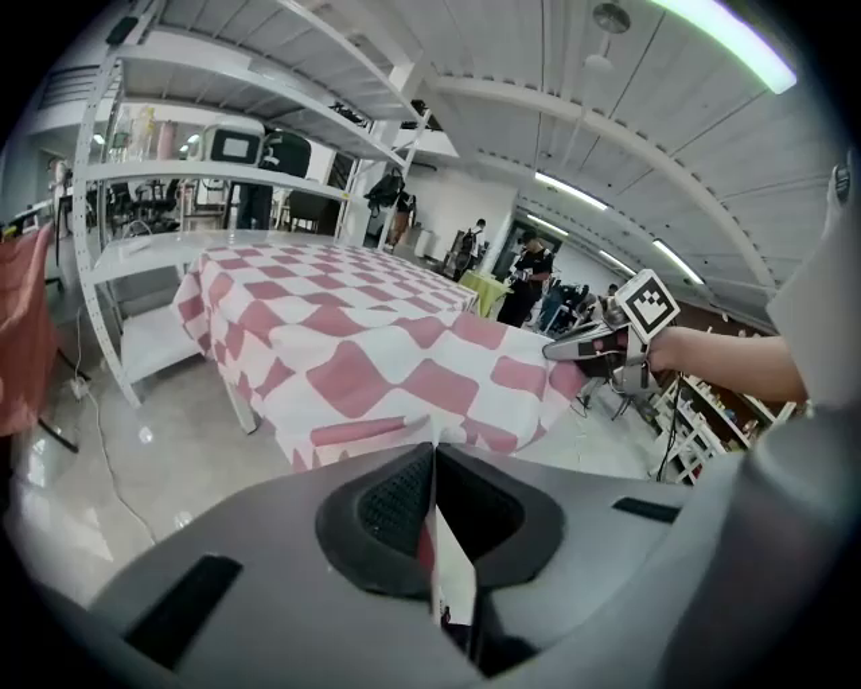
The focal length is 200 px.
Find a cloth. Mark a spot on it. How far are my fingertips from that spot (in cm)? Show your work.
Where the fingertips would meet: at (444, 435), depth ≈ 11.0 cm
Cloth: at (489, 288), depth ≈ 201.6 cm
Forward = object depth − fingertip depth = 201.6 − 11.0 = 190.6 cm
Right of the fingertips ≈ 59.3 cm
Down from the fingertips ≈ -60.2 cm
Distance = √(forward² + right² + down²) = √(190.6² + 59.3² + (-60.2)²) = 208.5 cm
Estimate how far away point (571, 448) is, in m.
1.364
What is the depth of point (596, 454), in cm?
138.9
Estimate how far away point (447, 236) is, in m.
4.945
